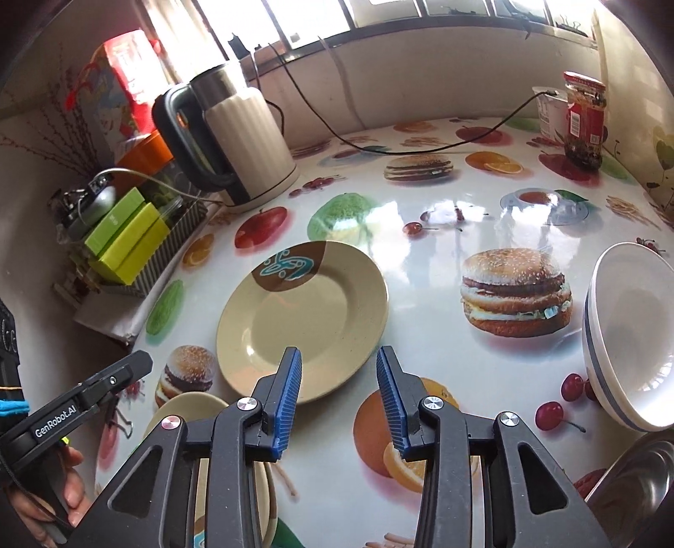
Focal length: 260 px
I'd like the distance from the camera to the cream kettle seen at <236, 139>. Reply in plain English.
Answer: Measured from the camera, the cream kettle seen at <236, 139> is 0.305 m away.
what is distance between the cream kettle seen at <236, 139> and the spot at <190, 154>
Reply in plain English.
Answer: Between the cream kettle seen at <236, 139> and the spot at <190, 154>, the distance is 0.078 m.
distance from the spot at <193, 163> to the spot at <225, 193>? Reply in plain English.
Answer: Measured point to point, the spot at <193, 163> and the spot at <225, 193> are 0.107 m apart.
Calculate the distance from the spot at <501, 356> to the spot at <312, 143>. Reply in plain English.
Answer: The segment joining the spot at <501, 356> and the spot at <312, 143> has a length of 0.549 m.
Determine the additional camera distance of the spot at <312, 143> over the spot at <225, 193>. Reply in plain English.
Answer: From the camera, the spot at <312, 143> is more distant than the spot at <225, 193> by 0.143 m.
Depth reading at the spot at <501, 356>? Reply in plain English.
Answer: The depth at the spot at <501, 356> is 0.138 m.
